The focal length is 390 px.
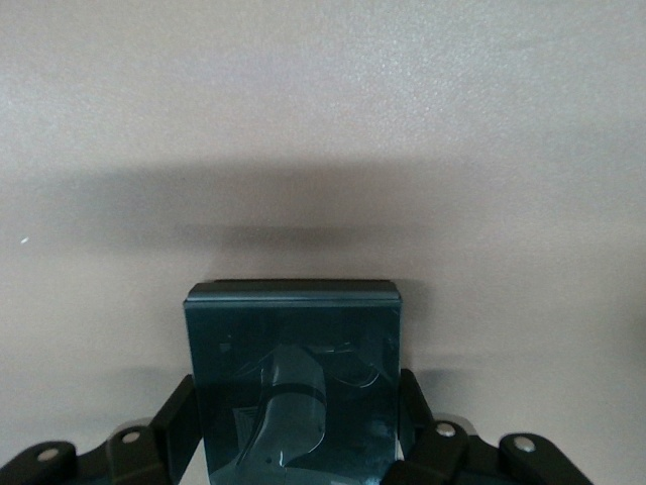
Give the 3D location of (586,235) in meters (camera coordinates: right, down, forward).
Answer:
(0.089, -0.003, 0.132)

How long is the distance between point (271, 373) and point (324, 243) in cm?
4.7

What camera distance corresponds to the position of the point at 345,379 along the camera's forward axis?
12.9cm

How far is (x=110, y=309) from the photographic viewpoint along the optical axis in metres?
0.15

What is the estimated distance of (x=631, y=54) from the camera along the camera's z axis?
0.12 meters

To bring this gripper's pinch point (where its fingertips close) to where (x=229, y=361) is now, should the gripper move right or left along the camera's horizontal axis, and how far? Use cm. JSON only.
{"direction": "left", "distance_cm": 2.1}

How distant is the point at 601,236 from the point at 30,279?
208mm

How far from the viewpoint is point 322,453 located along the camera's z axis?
0.13m

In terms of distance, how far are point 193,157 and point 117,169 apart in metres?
0.03

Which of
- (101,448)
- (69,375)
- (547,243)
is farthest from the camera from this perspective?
(69,375)

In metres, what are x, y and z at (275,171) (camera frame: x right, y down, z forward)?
(-0.017, -0.025, 0.132)

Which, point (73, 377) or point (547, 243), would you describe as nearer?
point (547, 243)

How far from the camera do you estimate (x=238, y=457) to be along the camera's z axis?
0.14m

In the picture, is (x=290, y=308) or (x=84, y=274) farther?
(x=84, y=274)

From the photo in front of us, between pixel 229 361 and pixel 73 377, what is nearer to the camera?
pixel 229 361

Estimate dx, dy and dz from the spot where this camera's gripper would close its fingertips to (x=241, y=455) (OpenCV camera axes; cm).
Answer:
(-1.8, 1.4, -2.9)

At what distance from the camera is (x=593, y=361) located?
0.14 metres

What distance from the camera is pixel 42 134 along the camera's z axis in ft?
0.44

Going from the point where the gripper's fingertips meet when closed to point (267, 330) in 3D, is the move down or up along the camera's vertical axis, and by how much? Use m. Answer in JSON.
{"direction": "up", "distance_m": 0.032}

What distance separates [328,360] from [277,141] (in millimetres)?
74

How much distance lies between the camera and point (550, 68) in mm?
119

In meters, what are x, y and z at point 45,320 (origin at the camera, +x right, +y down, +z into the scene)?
(-0.110, 0.030, 0.153)

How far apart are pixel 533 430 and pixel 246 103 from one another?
16.4 centimetres

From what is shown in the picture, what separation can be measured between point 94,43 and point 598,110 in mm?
162

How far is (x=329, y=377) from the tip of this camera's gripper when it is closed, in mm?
41

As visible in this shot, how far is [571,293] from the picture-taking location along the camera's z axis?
13.8 centimetres

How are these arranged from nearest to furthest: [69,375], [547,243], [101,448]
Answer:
[101,448] < [547,243] < [69,375]
